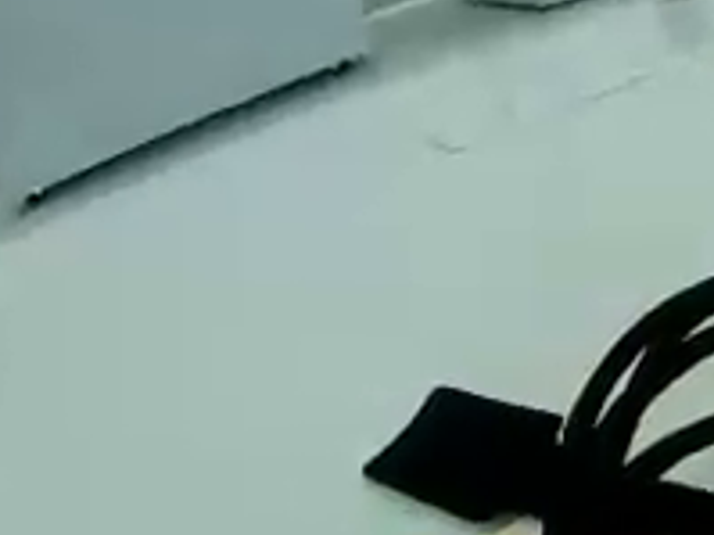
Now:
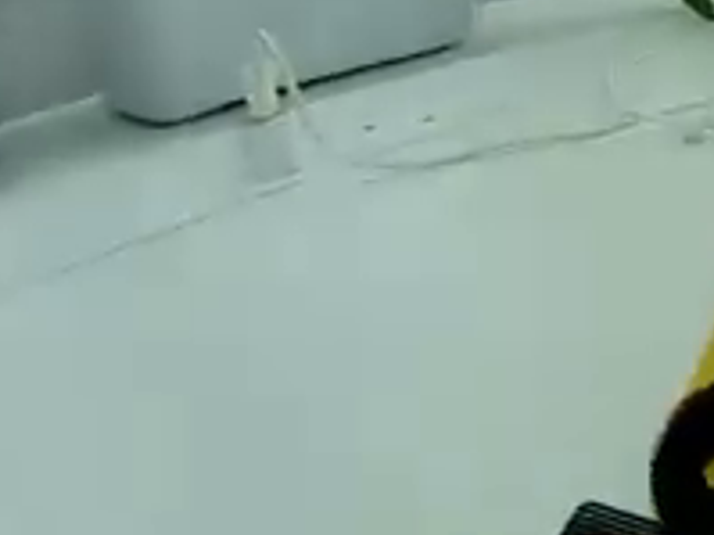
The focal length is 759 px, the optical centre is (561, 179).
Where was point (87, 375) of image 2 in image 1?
[615, 189]
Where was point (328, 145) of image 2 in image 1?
out of view
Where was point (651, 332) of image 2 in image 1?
out of view
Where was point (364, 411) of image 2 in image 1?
out of view
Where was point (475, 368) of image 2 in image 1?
out of view
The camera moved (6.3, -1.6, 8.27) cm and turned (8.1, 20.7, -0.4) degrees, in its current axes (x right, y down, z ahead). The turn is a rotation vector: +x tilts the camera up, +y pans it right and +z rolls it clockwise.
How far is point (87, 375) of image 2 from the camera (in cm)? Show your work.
Same point in image 1: (615, 189)
Lens distortion: too large to triangulate
Estimated depth ≈ 19.6 cm
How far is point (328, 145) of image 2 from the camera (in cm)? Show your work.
Same point in image 1: out of view, so can't triangulate
Estimated depth ≈ 41.6 cm
